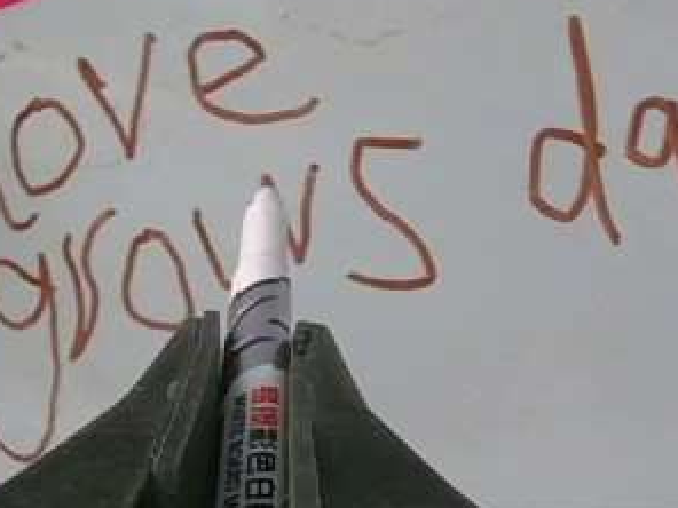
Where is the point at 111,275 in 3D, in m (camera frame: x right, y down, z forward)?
(-0.087, 0.008, 0.375)

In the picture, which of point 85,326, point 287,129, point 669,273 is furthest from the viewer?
point 85,326

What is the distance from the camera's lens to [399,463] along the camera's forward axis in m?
0.093

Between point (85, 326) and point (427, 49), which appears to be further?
point (85, 326)

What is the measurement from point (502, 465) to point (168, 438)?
0.260 meters

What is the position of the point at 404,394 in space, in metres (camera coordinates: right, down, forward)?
(0.022, 0.048, 0.348)

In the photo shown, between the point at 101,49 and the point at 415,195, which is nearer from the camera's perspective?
the point at 415,195

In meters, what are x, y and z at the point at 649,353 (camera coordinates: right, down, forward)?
(0.098, 0.031, 0.322)

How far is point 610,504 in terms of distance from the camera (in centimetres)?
33.3

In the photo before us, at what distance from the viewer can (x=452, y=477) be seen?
347 millimetres

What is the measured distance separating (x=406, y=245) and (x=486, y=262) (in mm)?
28

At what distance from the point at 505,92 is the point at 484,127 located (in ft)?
0.042

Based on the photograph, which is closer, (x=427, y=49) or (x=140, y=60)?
(x=427, y=49)

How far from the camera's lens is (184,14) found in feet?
1.151

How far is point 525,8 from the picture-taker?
12.46 inches

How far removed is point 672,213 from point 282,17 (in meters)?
0.144

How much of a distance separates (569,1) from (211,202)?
0.141m

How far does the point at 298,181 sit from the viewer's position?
34.8 cm

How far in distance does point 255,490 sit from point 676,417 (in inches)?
9.67

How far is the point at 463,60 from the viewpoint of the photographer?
1.065 ft

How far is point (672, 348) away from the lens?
1.047ft

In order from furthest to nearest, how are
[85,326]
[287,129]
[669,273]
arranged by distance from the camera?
[85,326], [287,129], [669,273]

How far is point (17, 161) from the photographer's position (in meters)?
0.380
